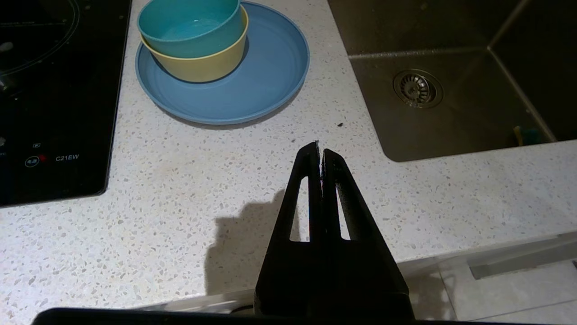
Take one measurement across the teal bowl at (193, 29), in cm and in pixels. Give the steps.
Actual span ≈ 11.0 cm
Edge pixels: (139, 29), (243, 29)
Span in the image = 243 - 139 = 104 px
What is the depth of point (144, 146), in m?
0.31
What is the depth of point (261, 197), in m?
0.29
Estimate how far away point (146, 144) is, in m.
0.31
